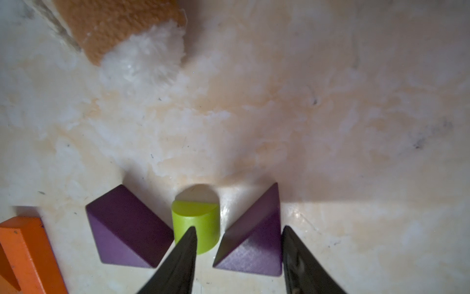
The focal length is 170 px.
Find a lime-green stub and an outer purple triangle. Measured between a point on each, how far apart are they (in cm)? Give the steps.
Lime-green stub: pixel (199, 214), depth ≈ 11.0 cm
Outer purple triangle: pixel (133, 236), depth ≈ 11.2 cm
Difference across the image ≈ 4.8 cm
Depth difference = 11.2 - 11.0 = 0.2 cm
Distance = sqrt(difference across the image^2 + depth difference^2) = sqrt(4.8^2 + 0.2^2) = 4.8 cm
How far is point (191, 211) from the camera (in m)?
0.112
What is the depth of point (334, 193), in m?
0.111
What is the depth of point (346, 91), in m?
0.097
